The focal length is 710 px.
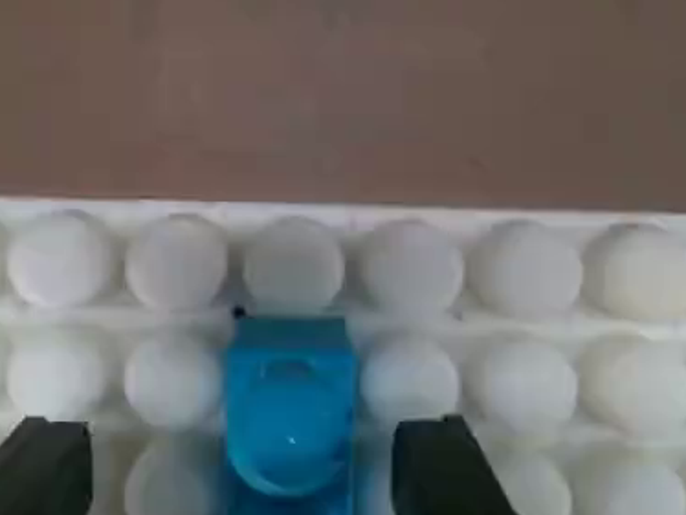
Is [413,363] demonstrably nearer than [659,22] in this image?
Yes

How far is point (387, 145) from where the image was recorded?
223 millimetres

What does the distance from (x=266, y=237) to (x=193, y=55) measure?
0.069 m

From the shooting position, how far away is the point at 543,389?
0.644 feet

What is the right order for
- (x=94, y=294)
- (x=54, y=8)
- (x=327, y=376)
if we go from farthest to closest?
(x=54, y=8) > (x=94, y=294) > (x=327, y=376)

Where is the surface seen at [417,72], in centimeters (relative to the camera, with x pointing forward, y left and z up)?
(22.1, -2.3, 5.8)

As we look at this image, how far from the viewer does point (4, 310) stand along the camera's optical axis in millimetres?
193

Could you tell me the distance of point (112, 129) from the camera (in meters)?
0.216

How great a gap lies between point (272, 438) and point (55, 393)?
0.225 ft

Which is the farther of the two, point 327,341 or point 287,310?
point 287,310

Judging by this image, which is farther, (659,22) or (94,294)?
(659,22)

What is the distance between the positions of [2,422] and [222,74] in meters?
0.121

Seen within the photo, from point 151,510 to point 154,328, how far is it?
0.049 metres

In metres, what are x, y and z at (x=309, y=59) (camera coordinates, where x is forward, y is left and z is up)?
(0.218, 0.011, 0.062)

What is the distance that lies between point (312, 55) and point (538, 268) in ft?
0.306

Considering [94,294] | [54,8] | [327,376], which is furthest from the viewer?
[54,8]

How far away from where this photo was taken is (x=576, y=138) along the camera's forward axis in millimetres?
226

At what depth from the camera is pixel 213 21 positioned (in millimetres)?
215

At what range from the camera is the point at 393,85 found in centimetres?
22.1

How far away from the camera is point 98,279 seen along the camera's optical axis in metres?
0.185

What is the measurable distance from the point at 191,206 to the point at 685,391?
145 mm

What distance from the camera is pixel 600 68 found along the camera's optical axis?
22.4 centimetres

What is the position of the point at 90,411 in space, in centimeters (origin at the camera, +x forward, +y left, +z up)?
(19.2, 6.9, -4.2)
